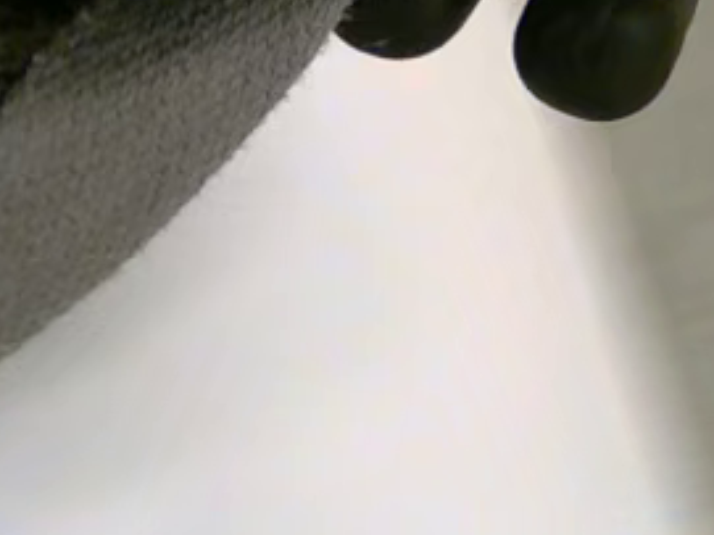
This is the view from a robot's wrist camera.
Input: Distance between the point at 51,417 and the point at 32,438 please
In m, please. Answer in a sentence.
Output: It's about 0.008 m.
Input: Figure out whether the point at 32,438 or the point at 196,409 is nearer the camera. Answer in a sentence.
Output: That would be the point at 32,438.
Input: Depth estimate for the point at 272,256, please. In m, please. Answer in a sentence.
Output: I'd say 0.372 m.
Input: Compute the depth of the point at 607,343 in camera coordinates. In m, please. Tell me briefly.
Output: Approximately 0.575 m.
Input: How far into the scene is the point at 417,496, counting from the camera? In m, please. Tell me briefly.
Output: Roughly 0.417 m.
